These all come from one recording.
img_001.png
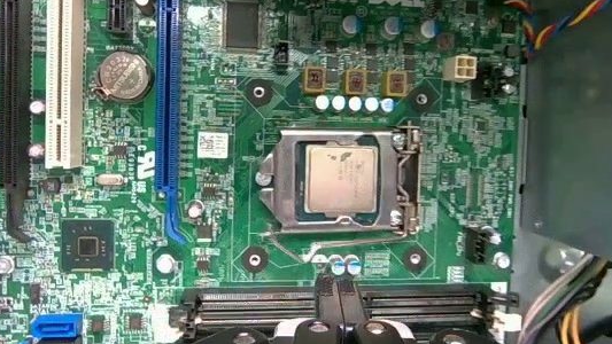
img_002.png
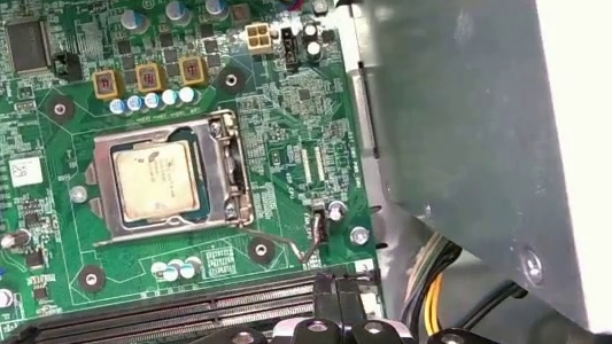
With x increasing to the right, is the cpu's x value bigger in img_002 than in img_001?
no
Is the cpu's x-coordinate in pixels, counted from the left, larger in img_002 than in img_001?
no
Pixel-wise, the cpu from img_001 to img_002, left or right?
left
